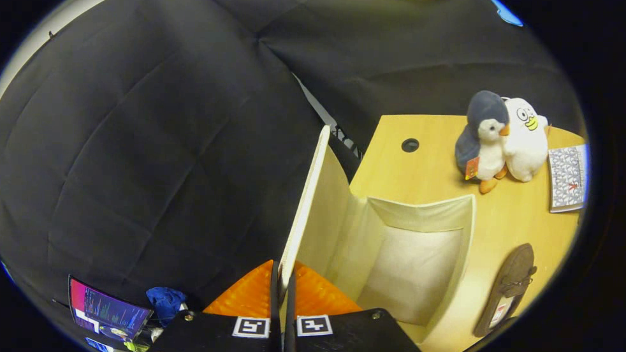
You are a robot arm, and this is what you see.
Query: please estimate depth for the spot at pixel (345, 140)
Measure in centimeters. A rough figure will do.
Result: 111 cm
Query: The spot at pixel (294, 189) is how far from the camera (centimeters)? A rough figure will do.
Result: 92 cm
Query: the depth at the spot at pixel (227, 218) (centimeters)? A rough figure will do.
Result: 74 cm
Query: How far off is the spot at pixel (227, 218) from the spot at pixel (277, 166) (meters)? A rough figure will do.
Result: 0.31 m
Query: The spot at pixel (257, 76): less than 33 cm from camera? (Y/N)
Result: N
